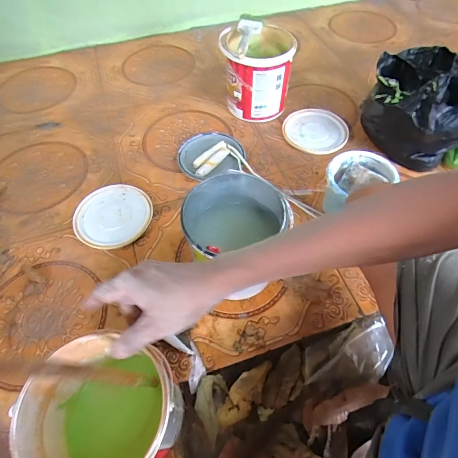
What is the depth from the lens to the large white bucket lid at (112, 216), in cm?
76.3
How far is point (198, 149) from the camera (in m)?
0.842
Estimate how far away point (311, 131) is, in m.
0.905
